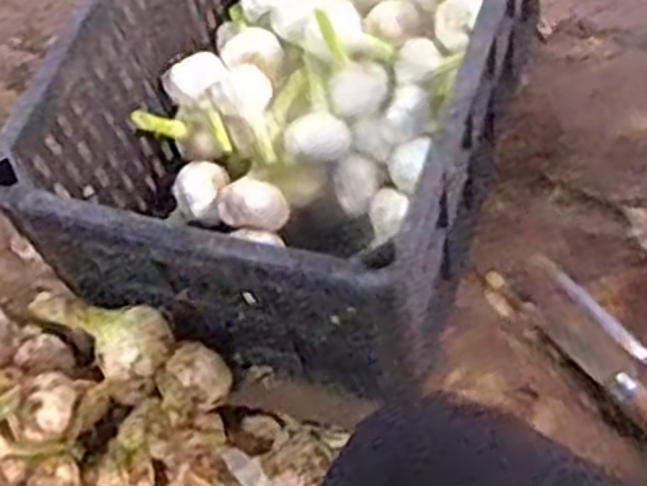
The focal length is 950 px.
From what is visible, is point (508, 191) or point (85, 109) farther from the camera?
point (508, 191)

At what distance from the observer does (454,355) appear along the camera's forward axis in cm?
85.1

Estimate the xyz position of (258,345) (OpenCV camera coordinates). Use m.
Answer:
(-0.052, 0.084, 0.804)

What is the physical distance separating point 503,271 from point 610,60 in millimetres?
257

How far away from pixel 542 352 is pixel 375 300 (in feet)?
0.692

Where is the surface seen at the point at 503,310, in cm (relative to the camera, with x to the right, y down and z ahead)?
(15.4, 5.8, 81.2)

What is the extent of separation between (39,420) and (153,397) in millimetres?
96

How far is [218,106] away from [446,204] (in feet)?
0.744

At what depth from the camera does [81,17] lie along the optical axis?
2.398 feet

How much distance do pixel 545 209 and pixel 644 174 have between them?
0.094 metres

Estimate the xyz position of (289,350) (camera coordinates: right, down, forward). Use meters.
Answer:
(-0.026, 0.087, 0.793)

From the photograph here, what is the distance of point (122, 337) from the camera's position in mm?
781

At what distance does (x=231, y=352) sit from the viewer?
2.681 ft

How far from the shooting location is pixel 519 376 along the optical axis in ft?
2.618

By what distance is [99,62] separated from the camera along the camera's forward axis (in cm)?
76.1

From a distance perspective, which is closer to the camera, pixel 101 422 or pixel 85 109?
pixel 85 109

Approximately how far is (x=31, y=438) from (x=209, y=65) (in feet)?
1.097

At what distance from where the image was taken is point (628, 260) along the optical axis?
2.584 feet

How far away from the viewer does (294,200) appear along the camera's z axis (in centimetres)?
84.0

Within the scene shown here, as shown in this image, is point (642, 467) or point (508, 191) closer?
point (642, 467)

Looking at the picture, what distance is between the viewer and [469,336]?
2.757 feet
